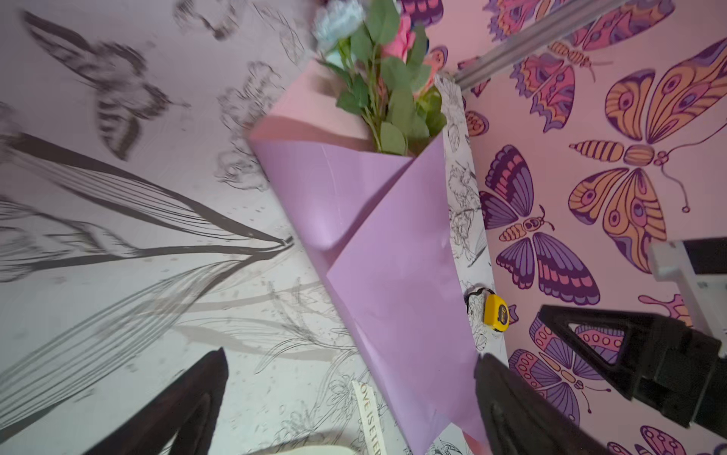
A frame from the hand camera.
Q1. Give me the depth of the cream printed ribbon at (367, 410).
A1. 11 inches

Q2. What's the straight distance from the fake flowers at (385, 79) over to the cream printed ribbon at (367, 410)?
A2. 14 inches

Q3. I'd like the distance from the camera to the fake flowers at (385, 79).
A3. 12 inches

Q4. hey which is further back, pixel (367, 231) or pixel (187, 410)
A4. pixel (367, 231)

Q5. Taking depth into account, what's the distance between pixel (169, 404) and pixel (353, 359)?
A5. 10 inches

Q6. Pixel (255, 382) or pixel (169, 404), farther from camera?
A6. pixel (255, 382)

